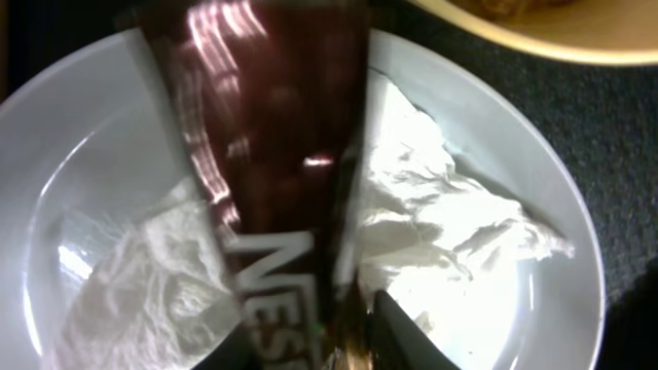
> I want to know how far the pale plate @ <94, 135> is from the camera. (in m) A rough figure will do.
0.10 meters
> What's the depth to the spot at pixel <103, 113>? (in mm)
94 millimeters
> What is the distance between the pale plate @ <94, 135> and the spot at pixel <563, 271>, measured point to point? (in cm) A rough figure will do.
15 centimeters
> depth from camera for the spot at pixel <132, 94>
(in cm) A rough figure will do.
9 centimeters
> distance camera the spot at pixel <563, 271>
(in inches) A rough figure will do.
4 inches
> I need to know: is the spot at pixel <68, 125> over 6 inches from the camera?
no
